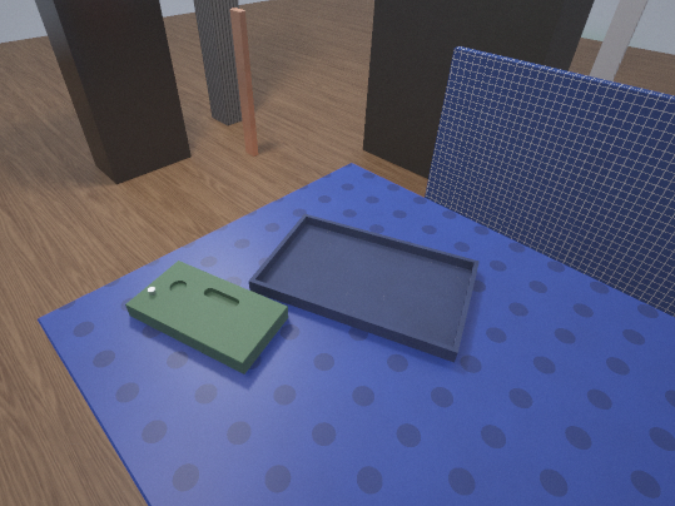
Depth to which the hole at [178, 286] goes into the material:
0.5 cm
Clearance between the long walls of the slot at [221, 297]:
1.3 cm
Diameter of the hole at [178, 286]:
1.9 cm
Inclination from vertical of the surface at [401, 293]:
90 deg
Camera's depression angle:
41 deg
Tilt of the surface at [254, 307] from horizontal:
0 deg
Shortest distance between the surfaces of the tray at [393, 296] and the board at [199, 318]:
1.3 cm
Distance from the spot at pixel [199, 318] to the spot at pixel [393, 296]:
21.9 cm
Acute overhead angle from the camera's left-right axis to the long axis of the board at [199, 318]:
26 deg
